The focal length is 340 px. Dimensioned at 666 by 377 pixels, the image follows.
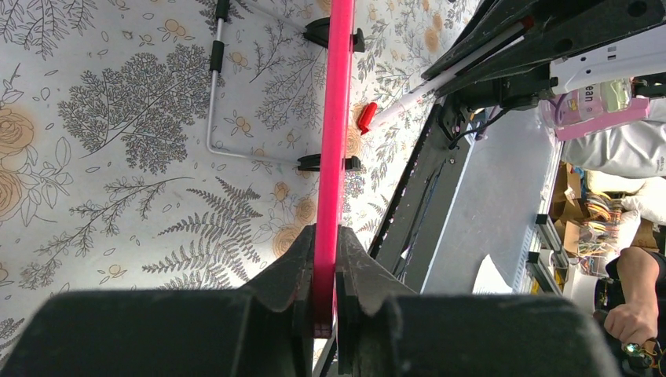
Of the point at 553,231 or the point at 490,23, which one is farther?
the point at 553,231

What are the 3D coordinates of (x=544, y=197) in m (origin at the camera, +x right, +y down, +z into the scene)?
(0.575, 0.015, 0.916)

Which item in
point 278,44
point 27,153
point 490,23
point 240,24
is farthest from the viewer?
point 278,44

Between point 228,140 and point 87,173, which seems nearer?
point 87,173

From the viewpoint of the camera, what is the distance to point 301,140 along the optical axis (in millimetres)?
371

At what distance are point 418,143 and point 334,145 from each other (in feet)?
1.482

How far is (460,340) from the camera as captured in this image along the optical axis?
0.031 m

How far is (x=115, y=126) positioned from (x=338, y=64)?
232 mm

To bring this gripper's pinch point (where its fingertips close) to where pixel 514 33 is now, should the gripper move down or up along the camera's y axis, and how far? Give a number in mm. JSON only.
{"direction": "up", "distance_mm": 116}

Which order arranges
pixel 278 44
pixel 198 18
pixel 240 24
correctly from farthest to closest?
pixel 278 44 > pixel 240 24 > pixel 198 18

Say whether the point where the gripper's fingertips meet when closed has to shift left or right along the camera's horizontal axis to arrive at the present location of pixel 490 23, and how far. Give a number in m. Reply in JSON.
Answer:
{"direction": "right", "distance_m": 0.095}

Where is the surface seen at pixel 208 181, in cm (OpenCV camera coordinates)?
(-11.3, -1.0, 30.3)

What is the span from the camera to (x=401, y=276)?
1.613 ft

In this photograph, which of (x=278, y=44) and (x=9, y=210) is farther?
(x=278, y=44)

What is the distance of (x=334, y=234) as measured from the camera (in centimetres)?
9.6

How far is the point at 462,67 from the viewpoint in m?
0.223

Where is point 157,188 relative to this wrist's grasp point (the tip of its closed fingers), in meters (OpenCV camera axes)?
(-0.143, -0.021, 0.126)

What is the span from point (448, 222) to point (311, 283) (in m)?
0.529

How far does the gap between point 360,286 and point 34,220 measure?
9.95 inches

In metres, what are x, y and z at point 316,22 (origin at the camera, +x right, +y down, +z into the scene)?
(-0.020, -0.189, 0.373)

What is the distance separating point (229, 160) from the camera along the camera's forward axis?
31.6 centimetres

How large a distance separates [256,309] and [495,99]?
24.01 inches

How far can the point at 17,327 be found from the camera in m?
0.219

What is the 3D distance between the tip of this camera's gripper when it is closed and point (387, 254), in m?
0.337

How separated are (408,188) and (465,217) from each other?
18.1cm

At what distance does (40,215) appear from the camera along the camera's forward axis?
226 mm

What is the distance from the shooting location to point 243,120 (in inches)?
12.80
